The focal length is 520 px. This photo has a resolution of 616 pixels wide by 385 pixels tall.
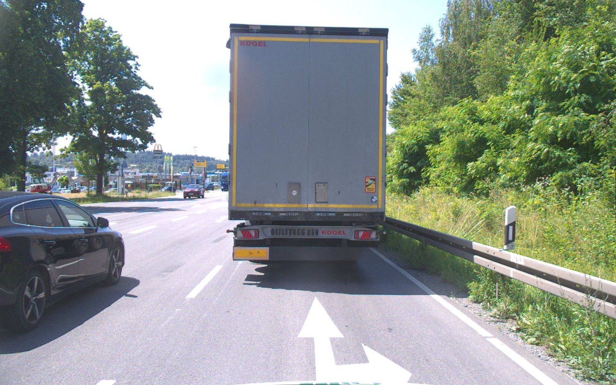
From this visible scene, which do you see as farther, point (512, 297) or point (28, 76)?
point (28, 76)

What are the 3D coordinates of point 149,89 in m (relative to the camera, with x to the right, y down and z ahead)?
(-16.93, -9.83, 53.77)

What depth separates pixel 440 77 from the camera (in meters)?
35.9

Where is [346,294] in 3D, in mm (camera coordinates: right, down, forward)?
(507, 1500, 7775)

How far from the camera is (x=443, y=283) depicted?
348 inches

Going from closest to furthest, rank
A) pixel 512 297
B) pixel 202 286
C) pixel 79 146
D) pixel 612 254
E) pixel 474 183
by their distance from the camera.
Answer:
1. pixel 512 297
2. pixel 202 286
3. pixel 612 254
4. pixel 474 183
5. pixel 79 146

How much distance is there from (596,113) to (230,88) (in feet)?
36.6

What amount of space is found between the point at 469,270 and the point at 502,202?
22.5 feet

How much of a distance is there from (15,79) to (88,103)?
2142 centimetres

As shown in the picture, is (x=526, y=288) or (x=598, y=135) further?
(x=598, y=135)

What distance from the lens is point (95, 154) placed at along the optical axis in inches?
2009

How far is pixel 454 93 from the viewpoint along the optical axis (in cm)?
3596

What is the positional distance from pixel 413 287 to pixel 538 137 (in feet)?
31.9

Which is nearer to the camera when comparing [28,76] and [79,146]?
[28,76]

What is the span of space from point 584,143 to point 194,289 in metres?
12.0

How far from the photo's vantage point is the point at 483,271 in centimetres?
810

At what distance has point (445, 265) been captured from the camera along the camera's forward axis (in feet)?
31.3

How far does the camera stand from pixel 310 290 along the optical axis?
7.82 metres

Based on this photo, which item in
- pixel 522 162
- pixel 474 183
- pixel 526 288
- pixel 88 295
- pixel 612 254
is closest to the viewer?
pixel 526 288

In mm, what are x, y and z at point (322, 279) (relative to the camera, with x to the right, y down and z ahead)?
(158, 1410, 8524)

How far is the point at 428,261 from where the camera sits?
33.6ft

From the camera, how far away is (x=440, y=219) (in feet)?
59.1

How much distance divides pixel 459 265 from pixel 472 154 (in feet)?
44.3
